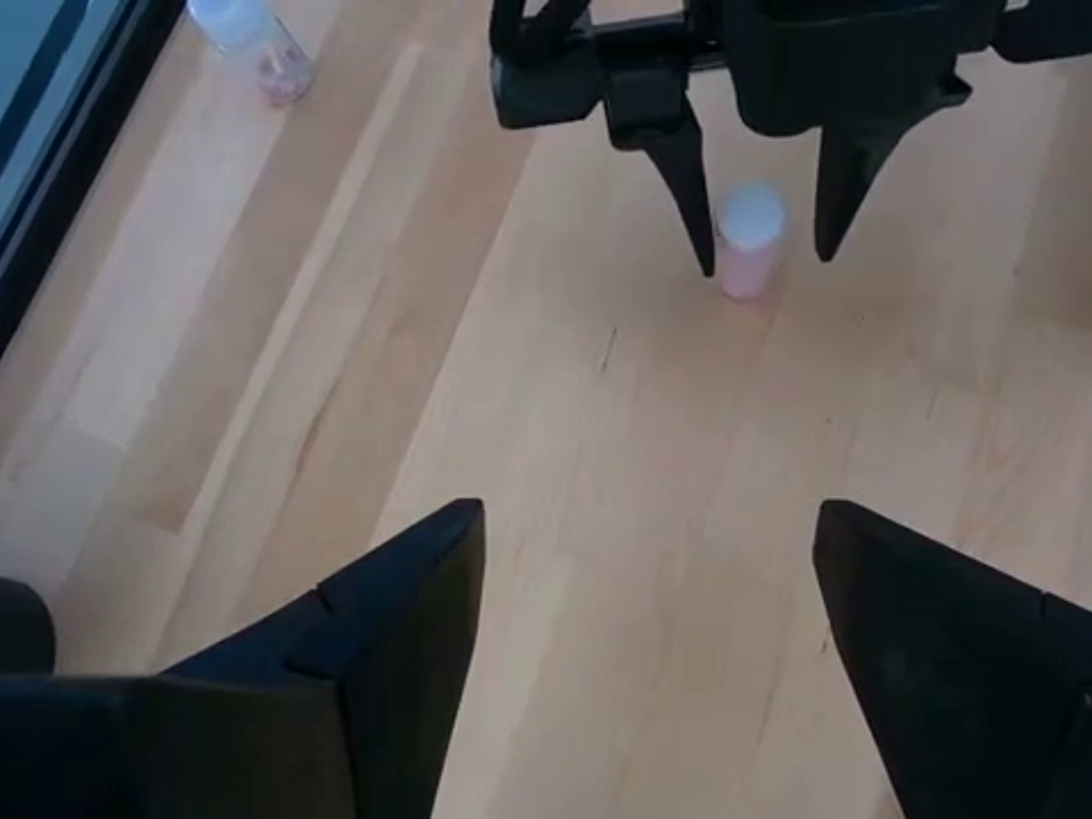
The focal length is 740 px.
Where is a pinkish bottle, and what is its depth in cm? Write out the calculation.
Position in the image: (754, 214)
Opposite edges: (720, 241), (781, 241)
Span in the image = 781 − 720 = 61 px
Actual span ≈ 2.4 cm
Depth = focal length × actual span ÷ span in the image = 740 × 2.4 ÷ 61 = 29.1 cm
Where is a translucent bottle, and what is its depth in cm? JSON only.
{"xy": [253, 42], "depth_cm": 37.0}
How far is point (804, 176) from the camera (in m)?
0.350
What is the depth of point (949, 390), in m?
0.315
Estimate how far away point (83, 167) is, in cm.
41.2
